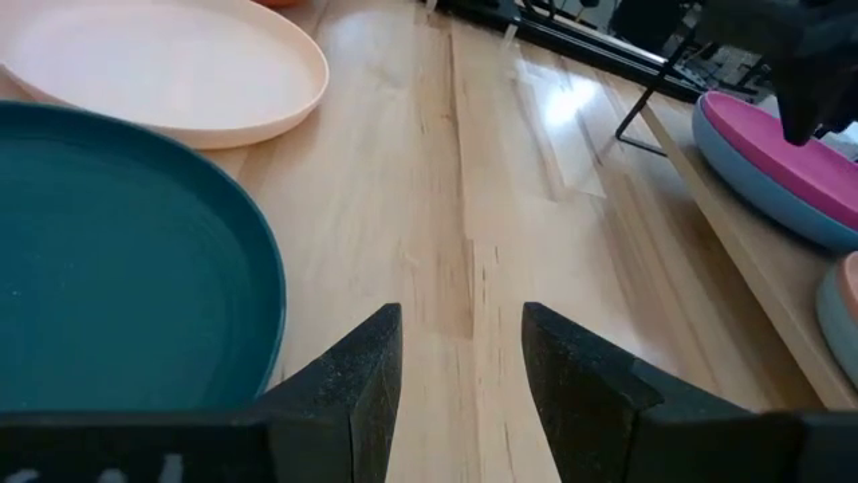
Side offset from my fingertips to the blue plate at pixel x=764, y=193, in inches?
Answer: Approximately 9.1 inches right.
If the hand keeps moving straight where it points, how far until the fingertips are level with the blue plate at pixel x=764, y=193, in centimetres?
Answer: Approx. 20.7 centimetres.
